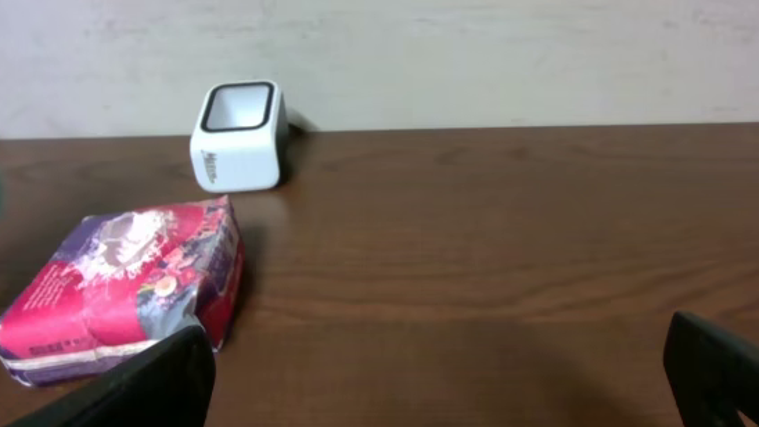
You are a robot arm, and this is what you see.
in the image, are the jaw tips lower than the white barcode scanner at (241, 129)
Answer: yes
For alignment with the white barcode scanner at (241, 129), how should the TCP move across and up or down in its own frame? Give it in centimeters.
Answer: 19.8 centimeters to the left and 5.8 centimeters down
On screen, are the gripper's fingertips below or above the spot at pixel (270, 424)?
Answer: above
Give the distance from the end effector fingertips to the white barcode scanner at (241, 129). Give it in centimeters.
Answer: 43.3 centimeters
